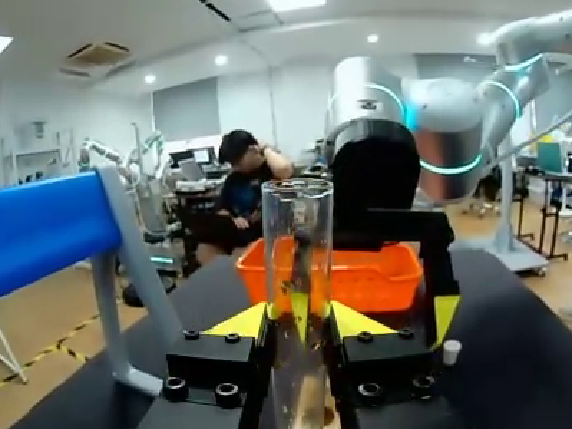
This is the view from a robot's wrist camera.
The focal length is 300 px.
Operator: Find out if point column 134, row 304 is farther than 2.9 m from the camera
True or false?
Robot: False
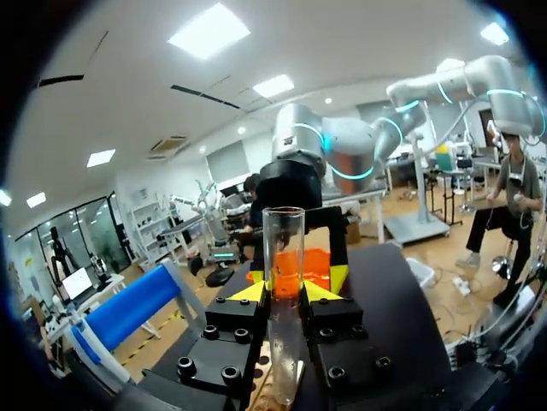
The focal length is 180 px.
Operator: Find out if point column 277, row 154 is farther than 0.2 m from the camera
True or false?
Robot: True
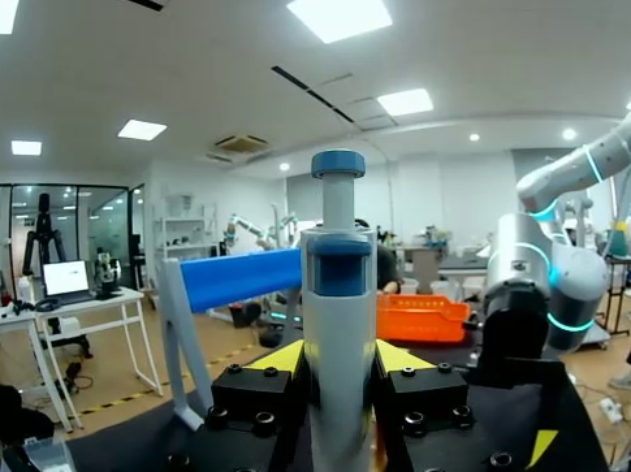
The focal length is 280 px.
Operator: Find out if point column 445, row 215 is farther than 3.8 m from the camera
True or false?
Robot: True
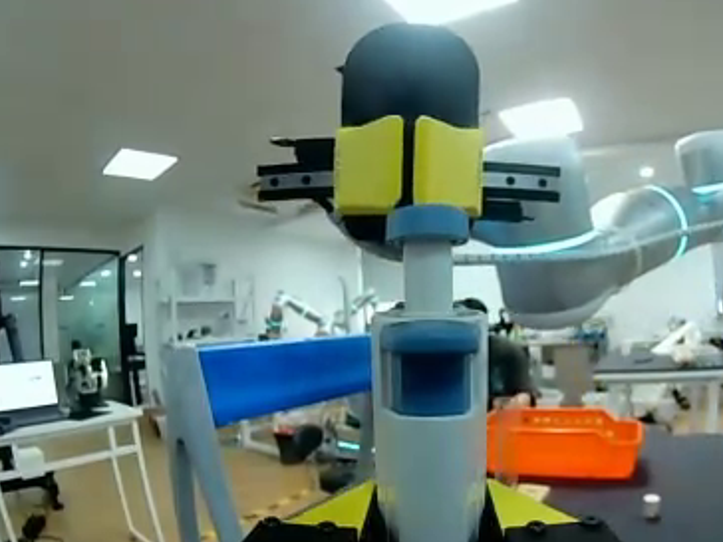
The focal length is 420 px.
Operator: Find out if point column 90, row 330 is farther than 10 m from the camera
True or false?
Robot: False
